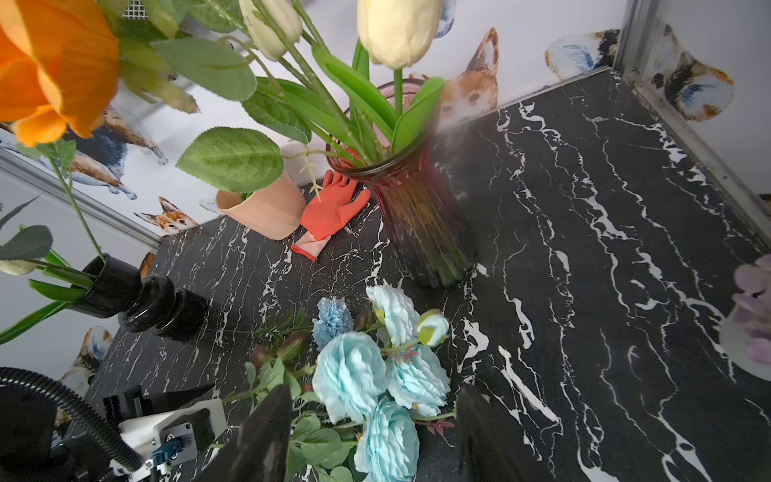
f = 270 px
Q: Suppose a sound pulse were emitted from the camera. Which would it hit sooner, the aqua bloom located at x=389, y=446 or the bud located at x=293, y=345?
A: the aqua bloom
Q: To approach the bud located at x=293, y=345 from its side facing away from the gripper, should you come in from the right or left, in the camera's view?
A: left
